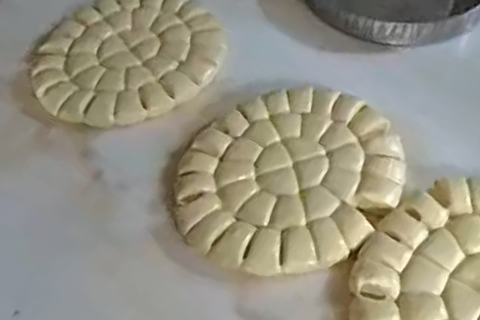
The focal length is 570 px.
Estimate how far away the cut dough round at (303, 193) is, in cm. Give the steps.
Opposite edges: (173, 180), (406, 180)
True size ≈ 28.1 cm
Size in the image = 406 − 173 = 233 px
Depth = focal length × true size / size in the image = 570 × 28.1 / 233 = 68.7 cm
